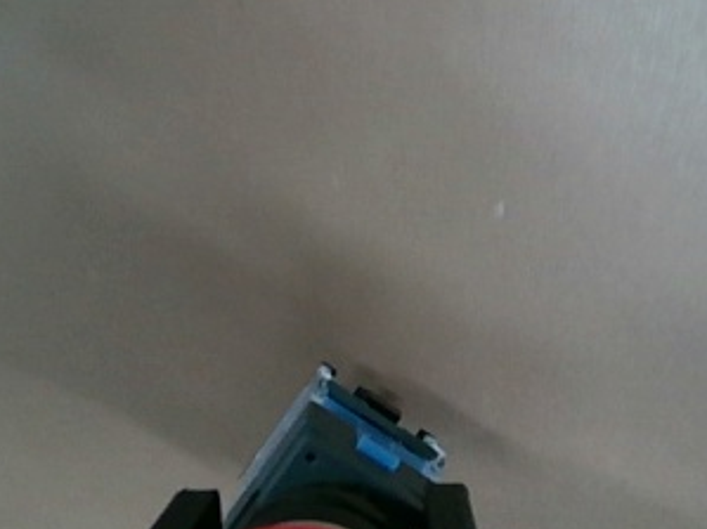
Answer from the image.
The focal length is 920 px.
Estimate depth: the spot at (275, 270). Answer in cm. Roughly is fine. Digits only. 20
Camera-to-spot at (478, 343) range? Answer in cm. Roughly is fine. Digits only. 20
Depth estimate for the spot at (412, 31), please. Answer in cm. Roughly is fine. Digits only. 18
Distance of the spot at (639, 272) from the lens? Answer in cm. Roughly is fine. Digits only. 20
